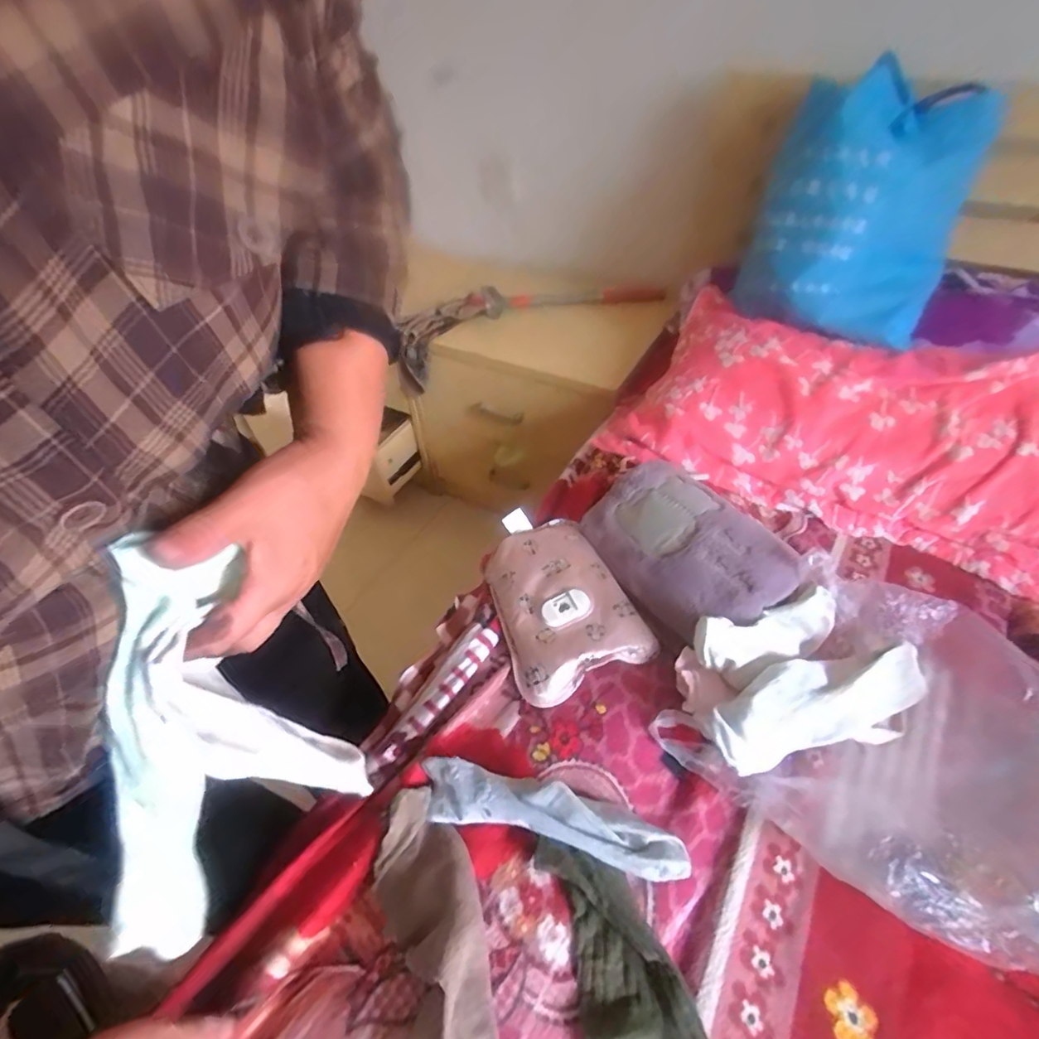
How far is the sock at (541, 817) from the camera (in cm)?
47.4
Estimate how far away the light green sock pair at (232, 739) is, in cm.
26.1
